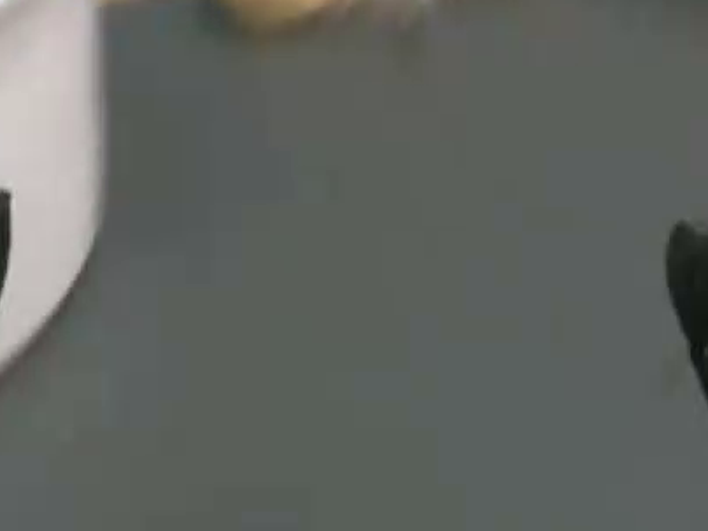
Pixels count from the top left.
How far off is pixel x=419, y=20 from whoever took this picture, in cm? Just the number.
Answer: 42.3
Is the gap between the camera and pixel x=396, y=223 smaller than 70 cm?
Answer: Yep
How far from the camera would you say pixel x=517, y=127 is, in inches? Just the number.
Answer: 13.3
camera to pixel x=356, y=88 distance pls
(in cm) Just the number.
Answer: 37.1
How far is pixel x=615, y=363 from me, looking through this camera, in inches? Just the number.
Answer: 9.5
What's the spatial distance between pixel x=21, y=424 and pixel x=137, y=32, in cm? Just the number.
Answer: 23.6
